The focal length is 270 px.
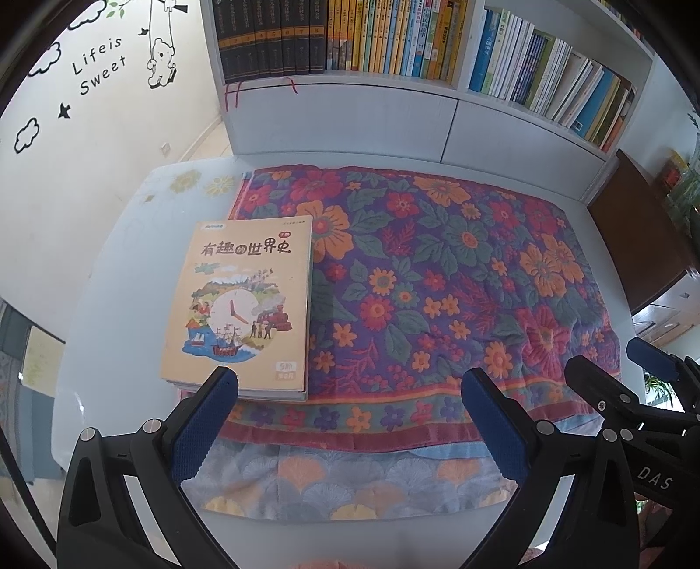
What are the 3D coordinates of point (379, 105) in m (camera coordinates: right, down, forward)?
(0.066, -0.380, 0.448)

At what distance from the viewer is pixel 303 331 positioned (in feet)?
0.89

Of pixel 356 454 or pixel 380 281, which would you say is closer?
pixel 356 454

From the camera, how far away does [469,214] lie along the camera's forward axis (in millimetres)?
456

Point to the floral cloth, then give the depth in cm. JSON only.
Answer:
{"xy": [437, 285], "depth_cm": 37.7}

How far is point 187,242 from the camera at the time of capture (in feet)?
1.39

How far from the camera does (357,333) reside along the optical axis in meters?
0.34

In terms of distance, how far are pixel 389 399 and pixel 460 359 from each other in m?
0.11

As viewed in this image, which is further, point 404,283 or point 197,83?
point 197,83

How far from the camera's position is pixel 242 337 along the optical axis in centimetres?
26.7

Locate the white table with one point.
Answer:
(110, 272)

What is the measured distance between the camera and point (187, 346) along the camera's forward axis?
25.7 centimetres

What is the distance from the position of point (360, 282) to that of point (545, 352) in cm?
30.8

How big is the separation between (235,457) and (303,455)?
8.4 centimetres

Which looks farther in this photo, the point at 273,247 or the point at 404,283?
the point at 404,283

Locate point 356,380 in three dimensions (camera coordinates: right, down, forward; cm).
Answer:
(1.2, 10.5, 30.8)

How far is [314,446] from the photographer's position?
0.26 metres

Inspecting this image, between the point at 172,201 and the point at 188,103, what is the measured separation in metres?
2.02

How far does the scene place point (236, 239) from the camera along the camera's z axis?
32.9cm
